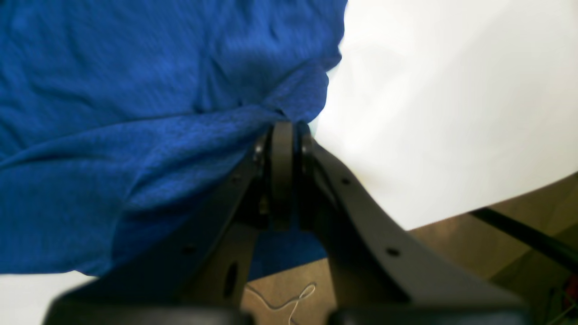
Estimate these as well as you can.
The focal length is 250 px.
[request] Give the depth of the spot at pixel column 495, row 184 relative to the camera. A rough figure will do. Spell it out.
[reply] Nine inches.
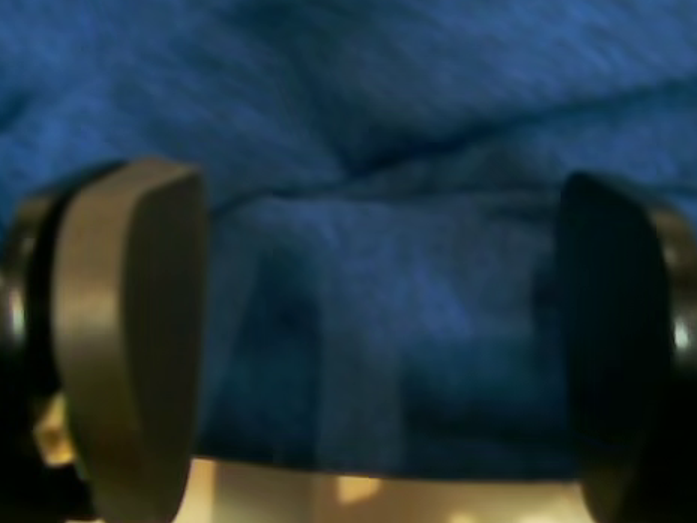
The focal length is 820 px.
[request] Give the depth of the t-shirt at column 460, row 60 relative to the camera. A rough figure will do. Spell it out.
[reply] Seven inches.
